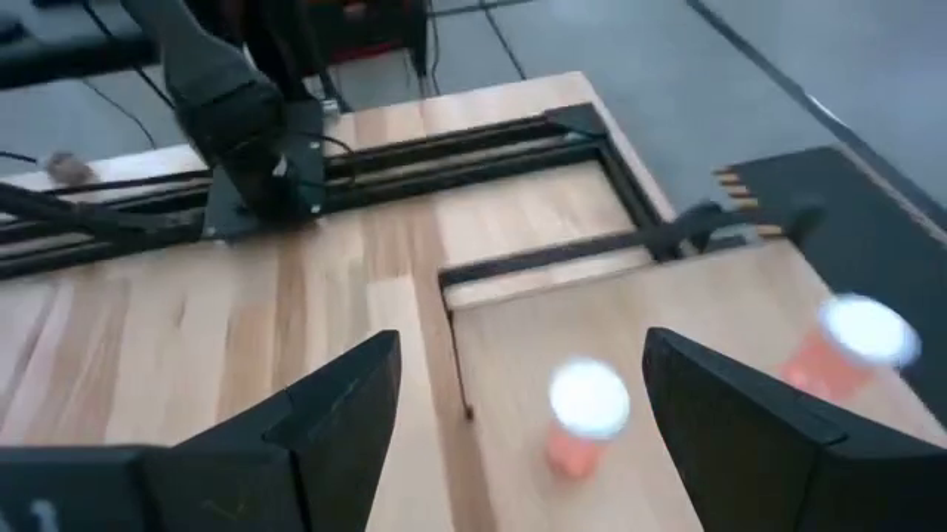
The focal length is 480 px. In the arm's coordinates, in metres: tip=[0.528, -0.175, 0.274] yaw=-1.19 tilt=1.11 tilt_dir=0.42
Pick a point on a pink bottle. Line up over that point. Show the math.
Pink bottle: at (589, 399)
Going straight down, the gripper lands at: (524, 508)
Offset right in the image: about 0.023 m
Offset up in the image: about 0.017 m
Image right, in the arm's axes = (cos(yaw), sin(yaw)) = (cos(-1.19), sin(-1.19)) = (0.372, -0.928)
Image up, in the arm's axes = (-sin(yaw), cos(yaw)) = (0.928, 0.372)
Move = offset right * image right + offset up * image up = 0.023 * (0.372, -0.928) + 0.017 * (0.928, 0.372) = (0.024, -0.015) m
New position = tip + move = (0.528, -0.175) + (0.024, -0.015) = (0.552, -0.190) m
Length of the move = sqrt(0.024^2 + (-0.015)^2) = 0.028 m
Lined up already (within 0.02 m)? 0.028 >= 0.02, so no
